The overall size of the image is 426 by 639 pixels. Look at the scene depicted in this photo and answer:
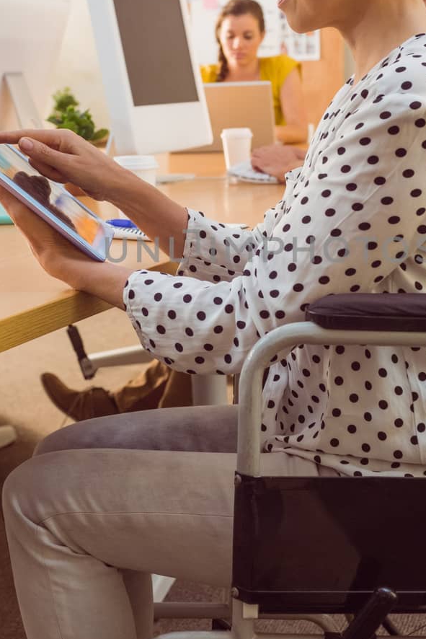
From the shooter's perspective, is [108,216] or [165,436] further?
[108,216]

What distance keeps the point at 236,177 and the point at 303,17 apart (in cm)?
120

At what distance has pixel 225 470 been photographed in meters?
0.99

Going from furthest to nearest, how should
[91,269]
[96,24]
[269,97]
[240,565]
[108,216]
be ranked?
[269,97]
[96,24]
[108,216]
[91,269]
[240,565]

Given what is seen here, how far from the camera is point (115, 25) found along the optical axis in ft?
7.02

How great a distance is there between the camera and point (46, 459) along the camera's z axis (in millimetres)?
1041

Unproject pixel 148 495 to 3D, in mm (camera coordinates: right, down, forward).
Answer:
(-64, 175, 982)

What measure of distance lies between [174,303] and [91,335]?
3.30m

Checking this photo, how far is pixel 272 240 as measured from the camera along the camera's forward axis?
98cm

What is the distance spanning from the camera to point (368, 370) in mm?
948

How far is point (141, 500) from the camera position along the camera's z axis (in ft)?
3.22

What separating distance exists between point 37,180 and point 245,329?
36 cm

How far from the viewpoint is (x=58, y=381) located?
2.52m

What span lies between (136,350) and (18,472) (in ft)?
6.11

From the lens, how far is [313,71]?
489cm

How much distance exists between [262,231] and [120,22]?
3.47 feet

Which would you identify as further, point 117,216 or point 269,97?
point 269,97

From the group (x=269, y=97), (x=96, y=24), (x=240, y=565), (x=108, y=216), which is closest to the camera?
(x=240, y=565)

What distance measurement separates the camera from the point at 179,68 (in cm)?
245

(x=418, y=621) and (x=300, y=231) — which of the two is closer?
(x=300, y=231)

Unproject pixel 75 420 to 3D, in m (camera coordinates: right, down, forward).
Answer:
(-0.37, 0.27, 2.68)

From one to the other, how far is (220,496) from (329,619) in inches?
16.3

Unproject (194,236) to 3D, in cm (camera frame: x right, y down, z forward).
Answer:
(-3, -11, 131)
